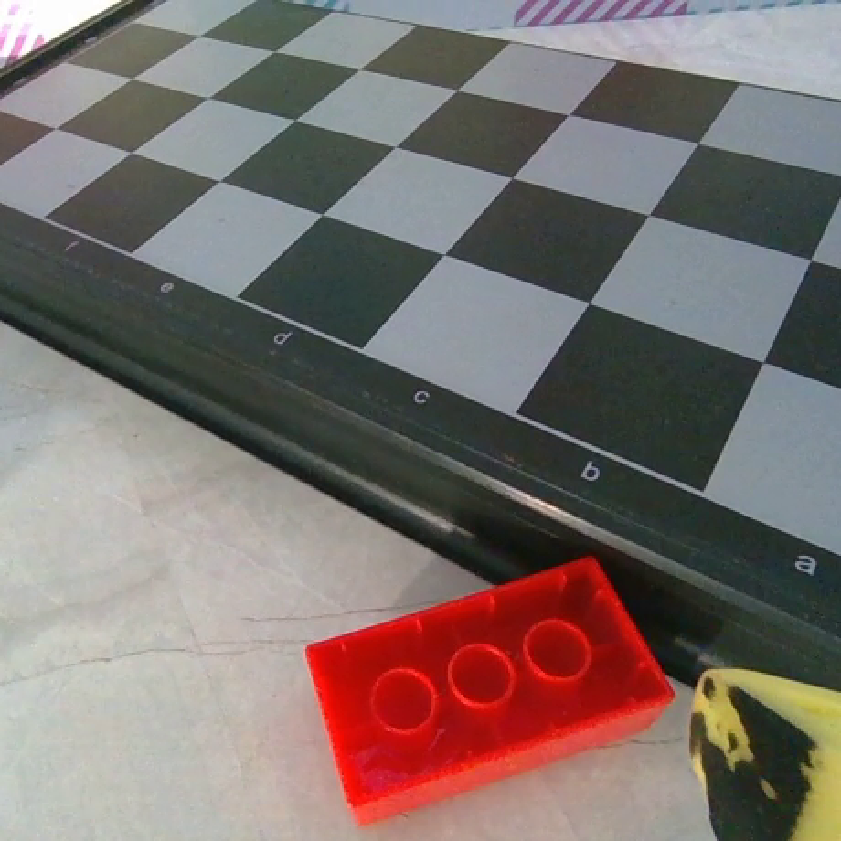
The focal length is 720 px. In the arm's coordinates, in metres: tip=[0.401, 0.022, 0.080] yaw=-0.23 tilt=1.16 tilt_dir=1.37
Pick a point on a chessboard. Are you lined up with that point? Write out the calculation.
Chessboard: at (551, 306)
Going straight down, the gripper lands at: (355, 809)
Error right in the image ~ 0.053 m
Error up in the image ~ 0.105 m
Image right, in the arm's axes = (cos(yaw), sin(yaw)) = (cos(-0.23), sin(-0.23)) = (0.974, -0.228)
Image up, in the arm's axes = (-sin(yaw), cos(yaw)) = (0.228, 0.974)
Move = error right * image right + error up * image up = 0.053 * (0.974, -0.228) + 0.105 * (0.228, 0.974) = (0.076, 0.090) m
Target = tip + move = (0.401, 0.022) + (0.076, 0.090) = (0.477, 0.112) m
Length of the move = sqrt(0.076**2 + 0.090**2) = 0.118 m
Lined up (within 0.02 m)? 0.118 >= 0.02, so no
